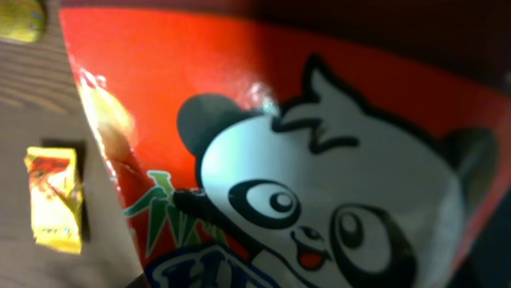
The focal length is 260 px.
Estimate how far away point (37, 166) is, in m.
0.291
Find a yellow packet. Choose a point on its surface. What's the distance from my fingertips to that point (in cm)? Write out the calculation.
Where the fingertips would meet: pixel (252, 238), depth ≈ 9.5 cm
Yellow packet: pixel (50, 162), depth ≈ 29.1 cm
Ahead = object depth − fingertip depth = 29.1 − 9.5 = 19.6 cm
Right of the fingertips ≈ -23.0 cm
Down from the fingertips ≈ -1.2 cm
Total distance = √(ahead² + right² + down²) = √(19.6² + (-23.0)² + (-1.2)²) = 30.2 cm
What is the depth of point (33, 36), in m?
0.283
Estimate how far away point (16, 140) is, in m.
0.320
